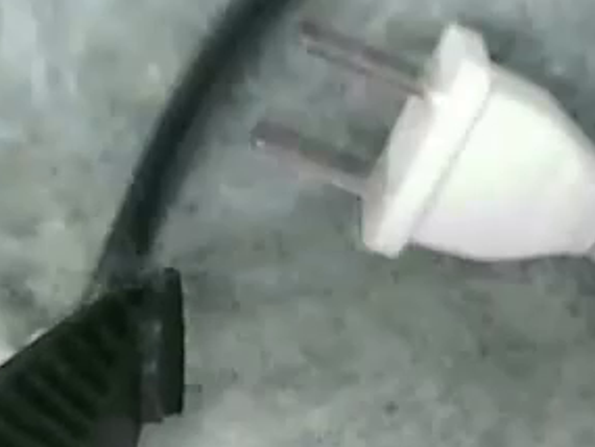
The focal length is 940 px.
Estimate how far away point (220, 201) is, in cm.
11.8
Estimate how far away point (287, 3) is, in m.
0.103
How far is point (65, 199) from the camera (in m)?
0.118
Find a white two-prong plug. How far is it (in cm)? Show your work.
Location: (485, 176)
Edges: (436, 249), (551, 99)
Size in pixels = sqrt((551 - 436)^2 + (249 - 99)^2) = 189 px
Actual size ≈ 2.2 cm
Depth = focal length * actual size / size in pixels = 940 * 2.2 / 189 = 10.9 cm
